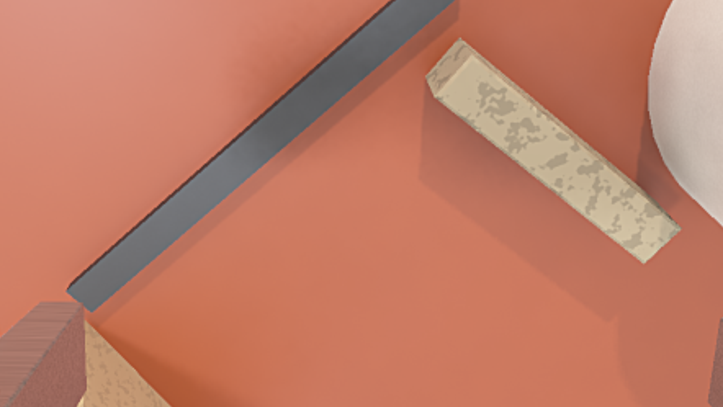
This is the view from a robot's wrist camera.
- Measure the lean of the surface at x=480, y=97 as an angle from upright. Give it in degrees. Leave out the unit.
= 90
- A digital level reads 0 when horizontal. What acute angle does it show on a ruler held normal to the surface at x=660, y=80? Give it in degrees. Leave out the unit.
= 0
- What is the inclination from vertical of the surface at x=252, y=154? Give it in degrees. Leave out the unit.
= 90
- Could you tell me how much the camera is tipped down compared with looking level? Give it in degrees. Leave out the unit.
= 65
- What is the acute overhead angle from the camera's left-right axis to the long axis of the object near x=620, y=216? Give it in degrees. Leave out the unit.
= 40
